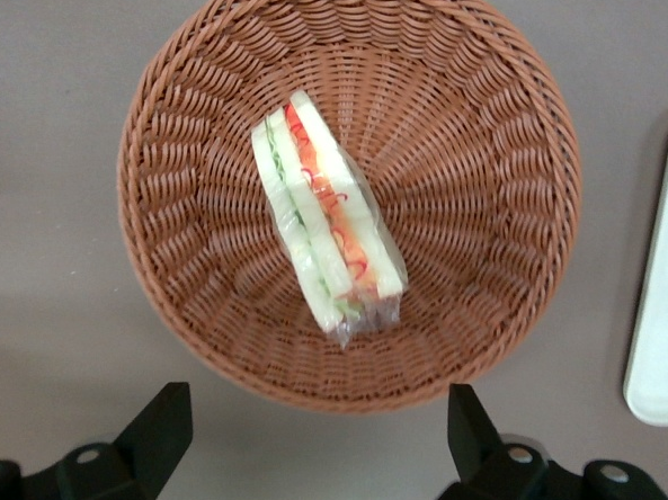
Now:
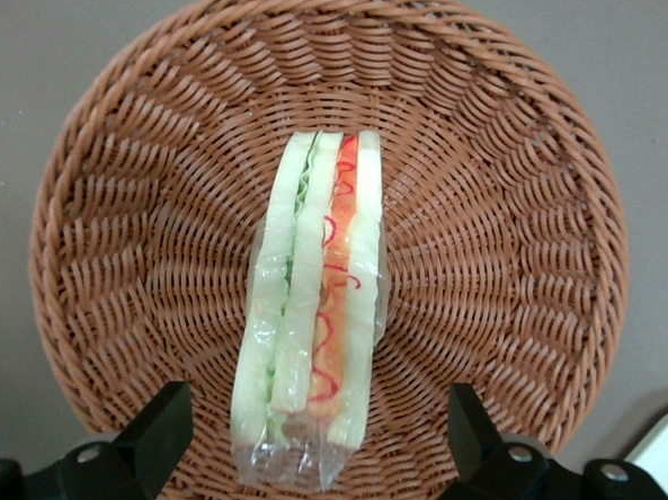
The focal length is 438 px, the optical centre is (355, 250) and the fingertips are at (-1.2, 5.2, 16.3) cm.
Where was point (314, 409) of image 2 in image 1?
[359, 284]
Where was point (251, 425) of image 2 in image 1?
[329, 314]
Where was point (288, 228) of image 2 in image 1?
[283, 192]
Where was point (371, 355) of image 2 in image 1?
[378, 233]
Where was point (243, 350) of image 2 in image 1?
[299, 278]
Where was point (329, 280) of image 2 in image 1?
[326, 206]
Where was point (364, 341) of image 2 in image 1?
[367, 227]
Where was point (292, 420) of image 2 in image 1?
[350, 298]
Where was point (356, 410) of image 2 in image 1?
[385, 269]
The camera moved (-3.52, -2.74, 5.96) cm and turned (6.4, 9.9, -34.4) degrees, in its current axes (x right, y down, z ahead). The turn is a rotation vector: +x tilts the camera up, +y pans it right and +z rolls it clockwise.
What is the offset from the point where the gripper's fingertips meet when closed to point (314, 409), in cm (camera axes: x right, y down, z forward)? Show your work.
Match in image 1: (359, 284)
Lens distortion: small
With the camera's turn undone = (359, 284) rotated by (-6.4, -9.9, 34.4) degrees = (251, 306)
Parallax in y = 306 - 409 = -103 px
Pixels from centre = 306 - 250 = 56 px
Depth = (focal length * move down - pixels from centre * move ahead) / parallax = (438 * (-2.74) - 56 * 5.96) / (-103) = (-1200.12 - 333.76) / (-103) = -1533.88 / (-103) = 14.9 cm
Right of the camera = (x - centre x) * depth / focal length = (314 - 355) * 14.9 / 438 = -1.4 cm
Down from the camera = (y - centre y) * depth / focal length = (409 - 250) * 14.9 / 438 = 5.4 cm
From the fingertips = (right, down, depth) - fingertips = (-1.4, 5.4, 14.9) - (-1.2, 5.2, 16.3) = (-0.2, 0.2, -1.4) cm
Between the fingers? yes
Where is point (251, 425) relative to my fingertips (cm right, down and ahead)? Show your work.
Match in image 1: (329, 314)
Lens distortion: small
With the camera's turn undone = (329, 314) rotated by (-6.4, -9.9, 34.4) degrees = (206, 315)
Parallax in y = 315 - 425 = -110 px
Pixels from centre = 315 - 250 = 65 px
Depth = (focal length * move down - pixels from centre * move ahead) / parallax = (438 * (-2.74) - 65 * 5.96) / (-110) = (-1200.12 - 387.4) / (-110) = -1587.52 / (-110) = 14.4 cm
Right of the camera = (x - centre x) * depth / focal length = (251 - 355) * 14.4 / 438 = -3.4 cm
Down from the camera = (y - centre y) * depth / focal length = (425 - 250) * 14.4 / 438 = 5.8 cm
From the fingertips = (right, down, depth) - fingertips = (-3.4, 5.8, 14.4) - (-1.2, 5.2, 16.3) = (-2.2, 0.6, -1.9) cm
Between the fingers? maybe
